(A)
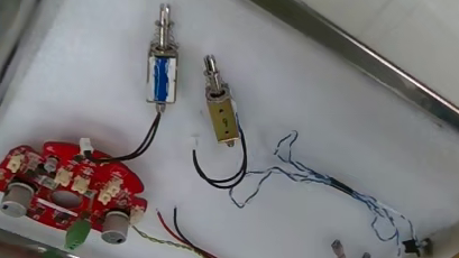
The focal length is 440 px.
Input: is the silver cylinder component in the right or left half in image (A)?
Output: left
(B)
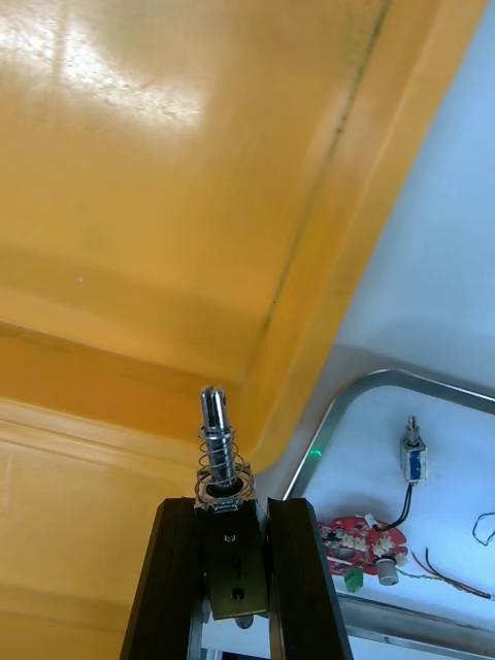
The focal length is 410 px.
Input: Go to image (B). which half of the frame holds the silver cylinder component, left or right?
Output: right
